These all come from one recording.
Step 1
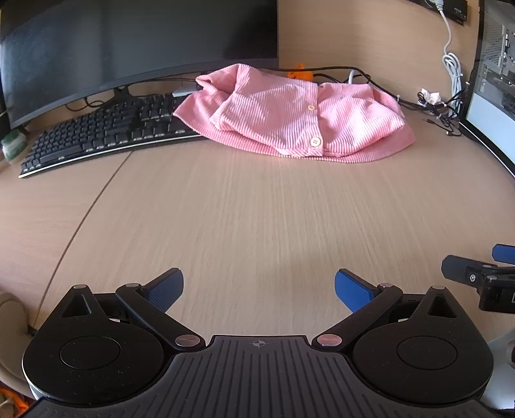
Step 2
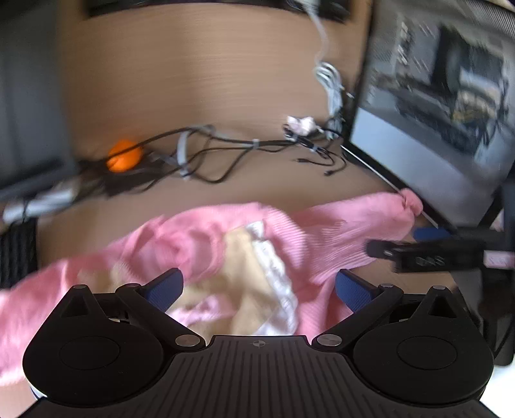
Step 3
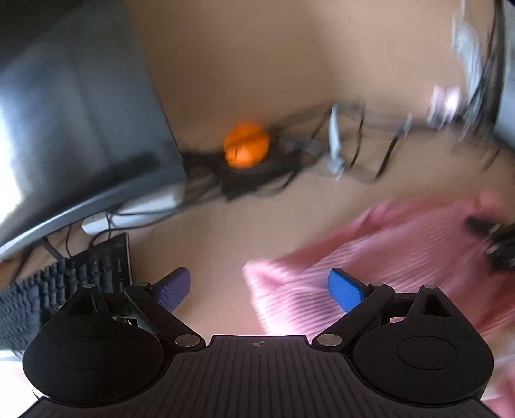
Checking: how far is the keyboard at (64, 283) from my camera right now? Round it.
about 20 centimetres
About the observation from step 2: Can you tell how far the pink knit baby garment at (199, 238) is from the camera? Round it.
about 27 centimetres
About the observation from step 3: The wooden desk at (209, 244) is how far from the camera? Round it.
about 26 centimetres
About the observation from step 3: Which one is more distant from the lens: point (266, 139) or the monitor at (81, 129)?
point (266, 139)
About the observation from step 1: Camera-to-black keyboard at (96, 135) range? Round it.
about 32 centimetres
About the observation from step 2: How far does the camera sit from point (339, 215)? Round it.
about 34 centimetres
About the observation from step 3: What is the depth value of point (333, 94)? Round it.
about 30 centimetres
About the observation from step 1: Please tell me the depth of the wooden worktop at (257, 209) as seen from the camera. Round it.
about 25 centimetres
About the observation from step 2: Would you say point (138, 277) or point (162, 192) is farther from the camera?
point (162, 192)
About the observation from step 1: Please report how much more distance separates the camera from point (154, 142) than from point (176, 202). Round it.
about 8 centimetres
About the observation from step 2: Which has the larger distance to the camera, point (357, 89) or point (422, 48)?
point (357, 89)
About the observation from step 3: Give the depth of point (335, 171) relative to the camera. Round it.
about 27 centimetres
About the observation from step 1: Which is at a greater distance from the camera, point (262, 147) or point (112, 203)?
point (262, 147)
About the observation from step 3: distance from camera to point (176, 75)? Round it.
about 26 centimetres
